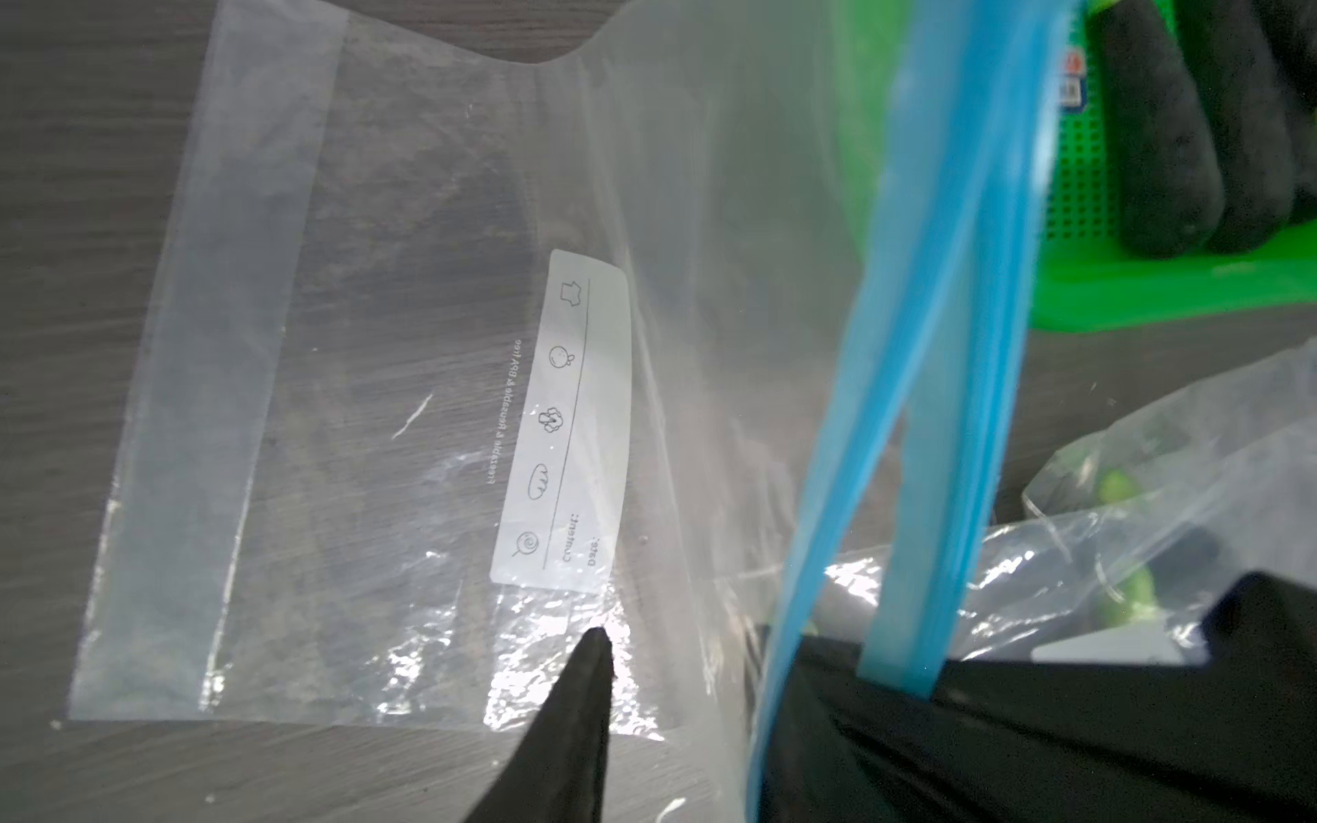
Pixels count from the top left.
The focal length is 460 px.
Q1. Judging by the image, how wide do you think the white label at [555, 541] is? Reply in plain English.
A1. It's about 4.7 cm across.

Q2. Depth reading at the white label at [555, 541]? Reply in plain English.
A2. About 20.3 cm from the camera.

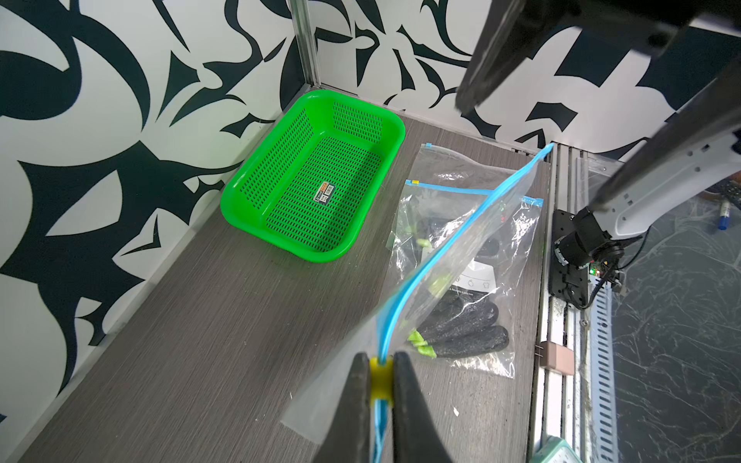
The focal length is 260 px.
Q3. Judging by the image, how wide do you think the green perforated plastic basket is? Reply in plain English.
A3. It's about 25.5 cm across.

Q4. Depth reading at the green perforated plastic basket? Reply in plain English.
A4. About 58.1 cm from the camera.

